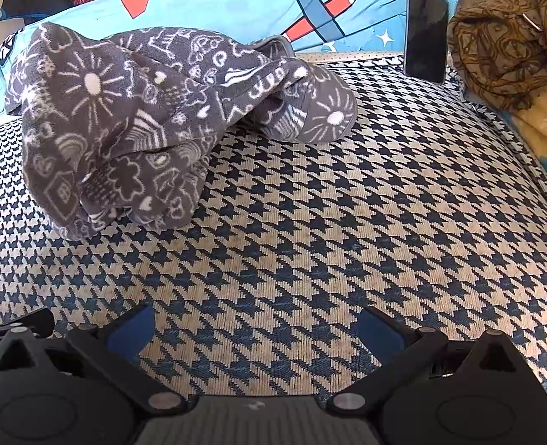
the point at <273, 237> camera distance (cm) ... 23.8
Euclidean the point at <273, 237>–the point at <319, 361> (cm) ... 10.0
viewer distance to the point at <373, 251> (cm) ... 22.1
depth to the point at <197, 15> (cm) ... 42.6
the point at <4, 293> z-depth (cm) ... 21.5
